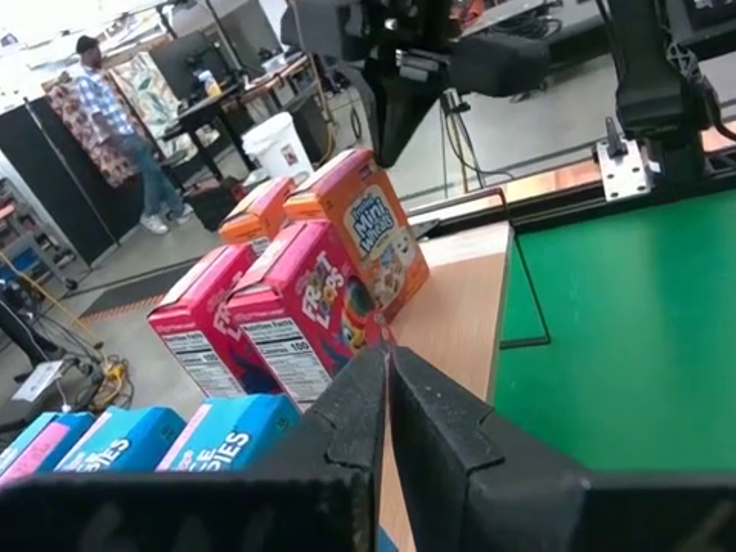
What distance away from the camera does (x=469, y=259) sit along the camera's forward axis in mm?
428

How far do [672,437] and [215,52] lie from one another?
188.79 inches

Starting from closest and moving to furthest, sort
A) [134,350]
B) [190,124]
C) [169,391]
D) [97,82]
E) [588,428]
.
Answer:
[588,428]
[169,391]
[134,350]
[190,124]
[97,82]

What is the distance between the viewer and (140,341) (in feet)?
10.265

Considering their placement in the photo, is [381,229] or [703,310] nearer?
[381,229]

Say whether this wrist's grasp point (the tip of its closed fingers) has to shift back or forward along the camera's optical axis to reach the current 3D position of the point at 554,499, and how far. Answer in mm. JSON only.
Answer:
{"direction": "back", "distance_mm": 70}

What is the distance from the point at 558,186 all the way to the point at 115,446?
718mm

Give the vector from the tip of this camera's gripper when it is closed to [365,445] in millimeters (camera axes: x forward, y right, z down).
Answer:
(-46, -4, 2)

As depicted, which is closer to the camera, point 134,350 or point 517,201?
point 517,201

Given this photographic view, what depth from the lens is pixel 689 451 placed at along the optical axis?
0.376 metres

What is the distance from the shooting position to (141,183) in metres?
5.154

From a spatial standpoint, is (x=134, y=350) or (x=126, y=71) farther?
(x=126, y=71)

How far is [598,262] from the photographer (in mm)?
596

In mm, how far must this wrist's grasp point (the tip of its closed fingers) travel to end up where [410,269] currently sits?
314

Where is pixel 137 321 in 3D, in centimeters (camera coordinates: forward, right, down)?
(345.0, -165.4, 32.3)

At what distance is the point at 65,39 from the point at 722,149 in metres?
5.932

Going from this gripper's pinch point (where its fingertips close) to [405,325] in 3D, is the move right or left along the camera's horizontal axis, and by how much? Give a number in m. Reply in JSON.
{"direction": "right", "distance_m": 0.025}

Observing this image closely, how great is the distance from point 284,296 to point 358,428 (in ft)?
0.606

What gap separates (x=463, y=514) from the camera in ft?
0.196

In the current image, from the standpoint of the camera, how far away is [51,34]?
4742 millimetres

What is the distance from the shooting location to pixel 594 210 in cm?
66.8

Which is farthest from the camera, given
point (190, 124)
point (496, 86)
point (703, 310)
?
point (190, 124)

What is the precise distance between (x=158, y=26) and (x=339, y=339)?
224.25 inches

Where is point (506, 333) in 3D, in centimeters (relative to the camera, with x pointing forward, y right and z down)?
(55.6, 15.2, 6.3)

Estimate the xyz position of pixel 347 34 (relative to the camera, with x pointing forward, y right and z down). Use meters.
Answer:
(0.275, -0.012, -0.134)

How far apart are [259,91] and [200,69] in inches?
22.32

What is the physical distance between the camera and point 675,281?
0.522 m
